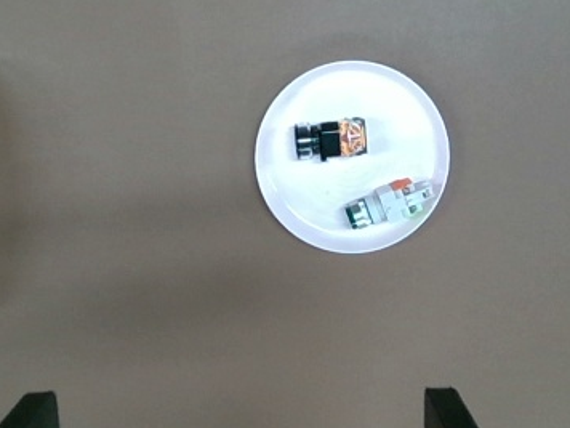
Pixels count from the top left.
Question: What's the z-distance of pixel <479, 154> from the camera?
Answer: 59.9 cm

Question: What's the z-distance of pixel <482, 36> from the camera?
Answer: 57.6 cm

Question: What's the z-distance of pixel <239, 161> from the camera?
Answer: 61.5 cm

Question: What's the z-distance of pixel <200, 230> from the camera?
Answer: 63.1 cm

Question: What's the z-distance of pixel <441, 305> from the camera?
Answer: 63.2 cm

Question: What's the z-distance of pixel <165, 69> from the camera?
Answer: 60.0 cm

